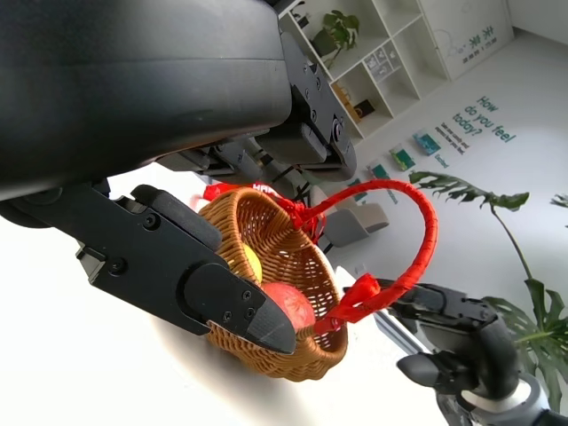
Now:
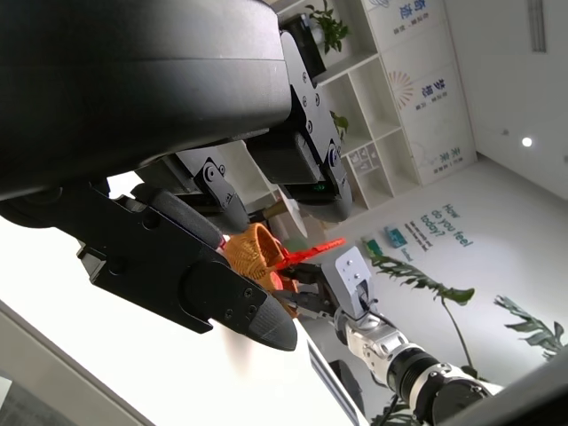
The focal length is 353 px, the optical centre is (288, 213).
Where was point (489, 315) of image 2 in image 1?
[543, 214]
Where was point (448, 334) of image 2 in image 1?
[496, 238]
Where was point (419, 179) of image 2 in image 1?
[447, 73]
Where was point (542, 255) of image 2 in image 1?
out of view
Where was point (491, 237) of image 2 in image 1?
[536, 126]
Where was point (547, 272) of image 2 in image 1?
out of view
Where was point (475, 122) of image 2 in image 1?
out of view
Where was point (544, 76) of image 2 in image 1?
out of view
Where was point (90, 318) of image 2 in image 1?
out of view
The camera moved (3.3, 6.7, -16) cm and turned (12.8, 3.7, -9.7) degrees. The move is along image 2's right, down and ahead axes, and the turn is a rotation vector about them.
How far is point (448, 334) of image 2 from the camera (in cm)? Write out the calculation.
Same point in image 1: (496, 238)
Lens distortion: small
Without the rotation = (496, 238) rotated by (-12.8, -3.7, 9.7) degrees = (462, 351)
Disparity in y = 351 - 334 = 17 px
Pixels from centre = 351 - 213 = 138 px
Depth = (focal length · move down - pixels from centre · move ahead) / disparity = (353 · 6.7 - 138 · (-16)) / 17 = (2365.1 - (-2208)) / 17 = 4573.1 / 17 = 269.0 cm
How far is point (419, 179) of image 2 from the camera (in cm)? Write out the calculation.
Same point in image 1: (447, 73)
Lens distortion: small
Without the rotation = (447, 73) rotated by (-12.8, -3.7, 9.7) degrees = (426, 184)
Disparity in x = 426 - 419 = 7 px, too small to triangulate
Depth ≈ 419.4 cm
